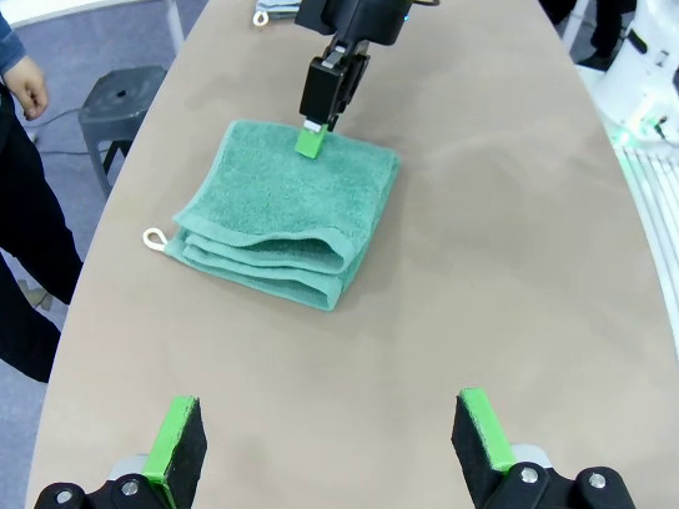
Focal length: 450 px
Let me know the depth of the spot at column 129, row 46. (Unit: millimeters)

The camera is 2140mm from the spot at column 129, row 46.

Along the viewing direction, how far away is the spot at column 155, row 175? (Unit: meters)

The depth is 0.46m.

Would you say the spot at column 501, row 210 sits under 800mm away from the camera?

Yes

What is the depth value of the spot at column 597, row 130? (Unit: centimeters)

It's about 53cm away.

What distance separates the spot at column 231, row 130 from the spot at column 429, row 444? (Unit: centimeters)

Approximately 37cm.

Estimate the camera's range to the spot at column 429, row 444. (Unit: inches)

13in.

